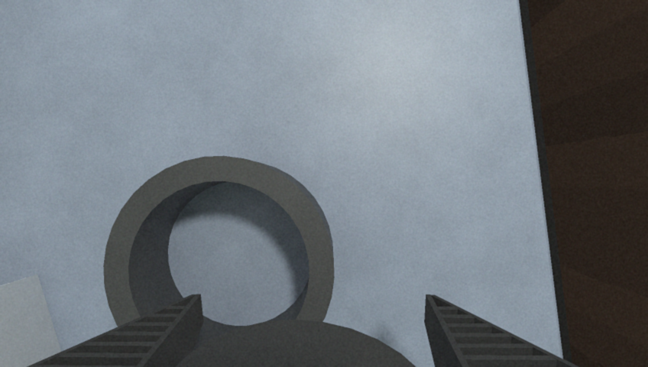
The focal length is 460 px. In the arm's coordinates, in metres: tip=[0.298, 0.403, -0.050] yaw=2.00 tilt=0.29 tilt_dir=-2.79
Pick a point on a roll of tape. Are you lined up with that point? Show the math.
Roll of tape: at (157, 215)
Going straight down, the gripper lands at: (314, 294)
Gap right in the image ≈ -0.071 m
Gap up in the image ≈ 0.033 m
Image right, in the arm's axes = (cos(yaw), sin(yaw)) = (cos(2.00), sin(2.00)) = (-0.416, 0.909)
Image up, in the arm's axes = (-sin(yaw), cos(yaw)) = (-0.909, -0.416)
Move = gap right × image right + gap up × image up = -0.071 × (-0.416, 0.909) + 0.033 × (-0.909, -0.416) = (0.000, -0.078) m
Target = tip + move = (0.298, 0.403) + (0.000, -0.078) = (0.298, 0.325) m
Length of the move = √(0.000² + (-0.078)²) = 0.078 m
Lined up (within 0.02 m)? 0.078 ≥ 0.02, so no
